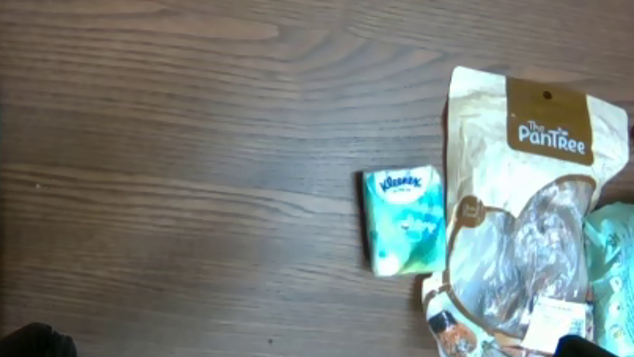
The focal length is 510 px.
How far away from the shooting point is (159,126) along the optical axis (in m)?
0.365

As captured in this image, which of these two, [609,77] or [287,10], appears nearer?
[287,10]

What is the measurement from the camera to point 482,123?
386 millimetres

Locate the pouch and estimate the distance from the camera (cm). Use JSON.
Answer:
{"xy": [540, 140], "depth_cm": 38.3}

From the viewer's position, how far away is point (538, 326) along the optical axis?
372mm

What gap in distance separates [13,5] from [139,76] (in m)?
0.098

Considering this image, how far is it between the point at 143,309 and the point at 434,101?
266 mm

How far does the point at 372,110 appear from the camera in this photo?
391mm

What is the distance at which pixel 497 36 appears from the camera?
1.343ft

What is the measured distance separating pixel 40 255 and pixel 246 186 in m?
0.150

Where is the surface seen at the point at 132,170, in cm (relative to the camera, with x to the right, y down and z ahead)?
(-13.1, -0.6, 36.1)

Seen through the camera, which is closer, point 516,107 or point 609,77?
point 516,107

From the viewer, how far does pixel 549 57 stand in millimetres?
417

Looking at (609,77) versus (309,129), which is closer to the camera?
(309,129)

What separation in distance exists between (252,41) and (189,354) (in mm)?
232

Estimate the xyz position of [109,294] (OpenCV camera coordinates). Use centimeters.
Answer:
(-14.7, 8.2, 35.7)

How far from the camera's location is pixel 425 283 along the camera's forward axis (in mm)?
381

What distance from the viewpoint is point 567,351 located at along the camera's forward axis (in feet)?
0.300
